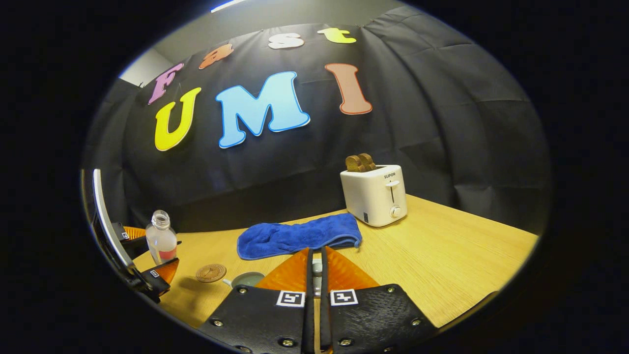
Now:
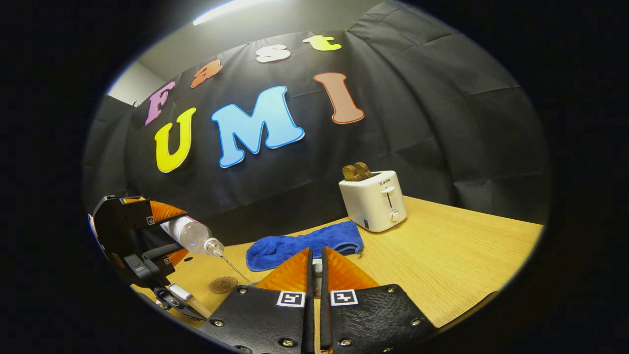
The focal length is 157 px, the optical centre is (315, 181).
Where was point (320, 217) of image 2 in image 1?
[317, 207]
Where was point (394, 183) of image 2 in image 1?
[399, 177]
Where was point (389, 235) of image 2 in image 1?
[389, 231]
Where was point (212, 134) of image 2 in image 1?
[214, 114]
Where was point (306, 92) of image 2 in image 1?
[316, 79]
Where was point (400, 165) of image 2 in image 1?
[403, 162]
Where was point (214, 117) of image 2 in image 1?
[219, 97]
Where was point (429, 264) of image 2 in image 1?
[430, 263]
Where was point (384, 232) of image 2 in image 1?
[384, 228]
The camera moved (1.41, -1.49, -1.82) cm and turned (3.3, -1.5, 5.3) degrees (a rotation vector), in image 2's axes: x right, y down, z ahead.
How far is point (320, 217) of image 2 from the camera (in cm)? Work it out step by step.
In image 1: (317, 207)
Lens distortion: small
Corrected for the turn = (317, 207) rotated by (-3.3, 1.5, -5.3) degrees = (324, 216)
Shift in x = 324 - 320 = 4 px, too small to triangulate
Depth by eye ≈ 59.8 cm
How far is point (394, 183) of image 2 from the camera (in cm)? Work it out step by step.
In image 1: (399, 177)
Lens distortion: too large to triangulate
Depth by eye ≈ 36.2 cm
